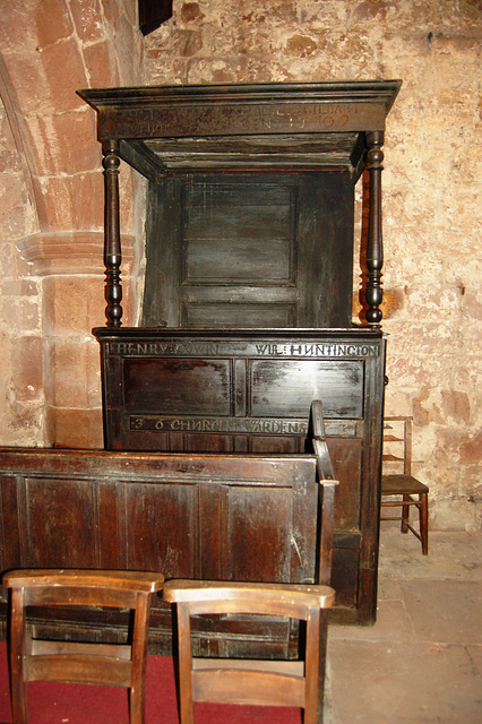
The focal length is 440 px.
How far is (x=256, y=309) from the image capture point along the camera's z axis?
124 inches

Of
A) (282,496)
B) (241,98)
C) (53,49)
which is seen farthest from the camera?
(53,49)

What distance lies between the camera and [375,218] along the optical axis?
88.3 inches

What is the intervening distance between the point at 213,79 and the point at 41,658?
3.40 m

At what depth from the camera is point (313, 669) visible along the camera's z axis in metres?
1.06

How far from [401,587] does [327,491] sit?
5.09ft

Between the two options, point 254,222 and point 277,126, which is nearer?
point 277,126

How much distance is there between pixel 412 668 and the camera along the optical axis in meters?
1.85

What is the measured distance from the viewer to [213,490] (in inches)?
61.5

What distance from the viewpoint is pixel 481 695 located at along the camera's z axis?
1709mm

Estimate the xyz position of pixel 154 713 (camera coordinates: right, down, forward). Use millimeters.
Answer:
(-266, 1080, 1351)

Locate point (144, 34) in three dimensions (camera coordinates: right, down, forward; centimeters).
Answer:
(-68, -231, 309)

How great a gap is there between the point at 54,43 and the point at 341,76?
6.02 ft

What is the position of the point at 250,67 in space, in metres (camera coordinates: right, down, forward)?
(0.07, -2.06, 3.06)

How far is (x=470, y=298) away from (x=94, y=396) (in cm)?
266

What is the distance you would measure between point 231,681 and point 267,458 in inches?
25.4

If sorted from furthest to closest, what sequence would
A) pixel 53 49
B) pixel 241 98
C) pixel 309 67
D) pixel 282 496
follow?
pixel 309 67, pixel 53 49, pixel 241 98, pixel 282 496

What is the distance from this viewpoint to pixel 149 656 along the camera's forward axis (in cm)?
159

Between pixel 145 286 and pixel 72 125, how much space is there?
1079 mm

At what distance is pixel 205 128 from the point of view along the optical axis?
2203 mm

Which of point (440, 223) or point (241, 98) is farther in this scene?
point (440, 223)

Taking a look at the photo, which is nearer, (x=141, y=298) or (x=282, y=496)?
(x=282, y=496)

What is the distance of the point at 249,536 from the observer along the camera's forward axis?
1.57 m
